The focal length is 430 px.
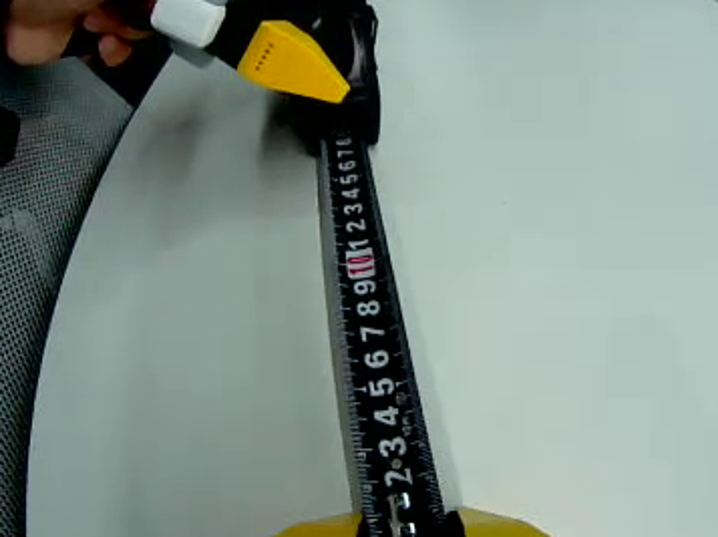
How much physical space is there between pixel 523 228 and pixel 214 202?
0.506ft

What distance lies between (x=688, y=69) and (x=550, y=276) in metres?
0.30

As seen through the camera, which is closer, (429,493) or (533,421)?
(429,493)

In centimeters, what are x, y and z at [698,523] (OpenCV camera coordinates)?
(11.9, 8.7, 9.4)

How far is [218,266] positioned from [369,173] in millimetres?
79

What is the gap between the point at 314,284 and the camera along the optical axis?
175mm

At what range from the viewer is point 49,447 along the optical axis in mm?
146

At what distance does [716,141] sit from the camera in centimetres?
20.7

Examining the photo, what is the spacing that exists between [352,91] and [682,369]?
0.19m

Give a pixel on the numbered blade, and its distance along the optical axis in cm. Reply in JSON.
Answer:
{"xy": [369, 346], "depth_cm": 14.3}

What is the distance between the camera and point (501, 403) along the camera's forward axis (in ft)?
0.44

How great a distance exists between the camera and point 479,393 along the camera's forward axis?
13.9 centimetres

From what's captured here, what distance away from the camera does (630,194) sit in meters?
0.18

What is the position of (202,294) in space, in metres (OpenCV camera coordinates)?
(-0.070, 0.010, 0.181)

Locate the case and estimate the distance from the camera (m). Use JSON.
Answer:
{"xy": [334, 45], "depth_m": 0.181}

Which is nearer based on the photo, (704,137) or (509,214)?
(509,214)

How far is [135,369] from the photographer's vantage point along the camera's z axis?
0.16 m

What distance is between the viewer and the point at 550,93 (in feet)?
0.79

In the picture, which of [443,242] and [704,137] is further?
[704,137]
